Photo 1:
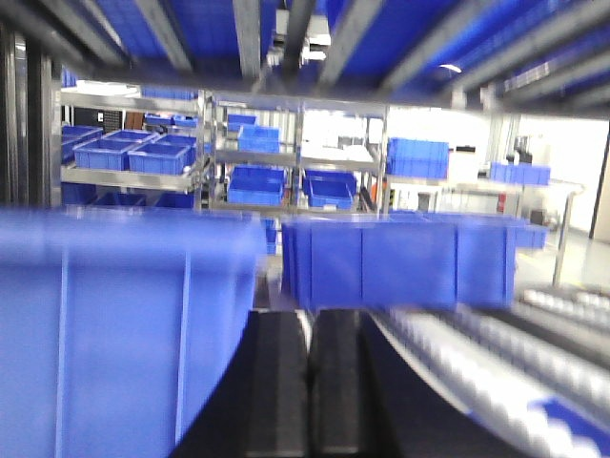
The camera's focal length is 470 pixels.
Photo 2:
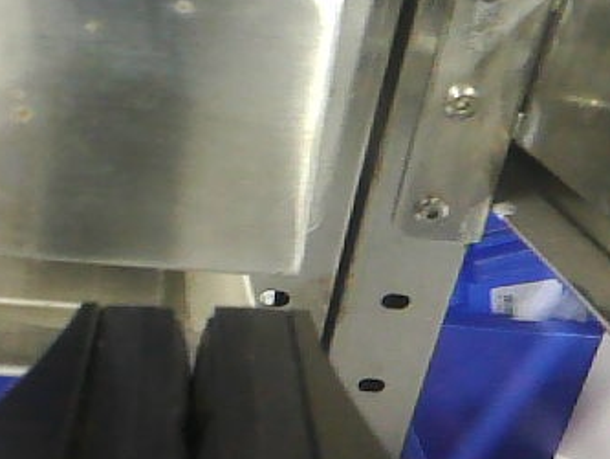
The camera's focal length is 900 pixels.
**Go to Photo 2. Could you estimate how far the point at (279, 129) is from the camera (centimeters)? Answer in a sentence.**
By my estimate, the point at (279, 129) is 20.6 cm from the camera.

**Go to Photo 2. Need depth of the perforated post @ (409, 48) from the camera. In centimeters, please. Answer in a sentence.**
The camera's distance to the perforated post @ (409, 48) comes out to 34.4 cm.

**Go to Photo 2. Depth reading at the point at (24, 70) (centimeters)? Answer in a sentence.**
The range from the camera to the point at (24, 70) is 18.7 cm.

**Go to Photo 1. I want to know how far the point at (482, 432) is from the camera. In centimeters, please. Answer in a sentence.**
The distance from the camera to the point at (482, 432) is 6.9 cm.

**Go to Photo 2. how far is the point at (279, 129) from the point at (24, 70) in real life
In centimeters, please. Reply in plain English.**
Straight-line distance, the point at (24, 70) to the point at (279, 129): 5.9 cm.

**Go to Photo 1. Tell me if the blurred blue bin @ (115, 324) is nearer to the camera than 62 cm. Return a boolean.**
True

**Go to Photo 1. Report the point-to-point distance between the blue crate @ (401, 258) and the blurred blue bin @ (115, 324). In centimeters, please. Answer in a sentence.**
Taking depth into account, the blue crate @ (401, 258) and the blurred blue bin @ (115, 324) are 71.9 cm apart.

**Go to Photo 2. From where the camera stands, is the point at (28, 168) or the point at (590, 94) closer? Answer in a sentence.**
Of the point at (28, 168) and the point at (590, 94), nearest the camera position is the point at (28, 168).

